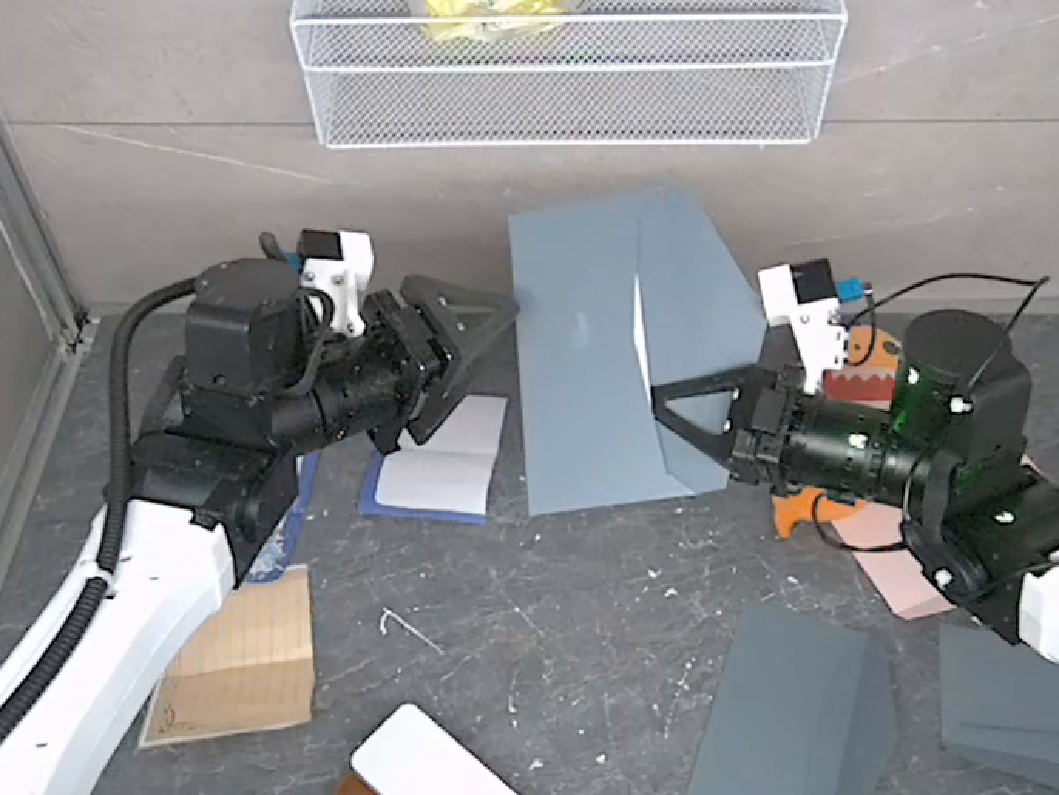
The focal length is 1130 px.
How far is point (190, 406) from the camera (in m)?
0.615
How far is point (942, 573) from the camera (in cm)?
61.9
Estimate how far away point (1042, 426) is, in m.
1.137
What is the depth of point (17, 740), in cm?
45.7
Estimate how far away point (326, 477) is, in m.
1.097
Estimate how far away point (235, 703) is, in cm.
92.4
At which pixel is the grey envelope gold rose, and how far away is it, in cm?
(794, 738), 91.9 cm
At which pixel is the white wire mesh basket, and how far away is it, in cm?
(462, 40), 91.2 cm
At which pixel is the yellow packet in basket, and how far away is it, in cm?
(470, 3), 85.0 cm
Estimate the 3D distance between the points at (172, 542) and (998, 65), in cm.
86.8
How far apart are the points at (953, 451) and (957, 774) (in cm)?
41.0
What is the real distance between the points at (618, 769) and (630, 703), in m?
0.060
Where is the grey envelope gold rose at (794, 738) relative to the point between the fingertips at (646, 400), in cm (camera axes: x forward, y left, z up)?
17.7, -13.7, -27.5
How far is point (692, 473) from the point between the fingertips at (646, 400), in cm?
6.0
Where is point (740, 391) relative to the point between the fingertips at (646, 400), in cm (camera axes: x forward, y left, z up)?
-3.8, -5.6, 0.6
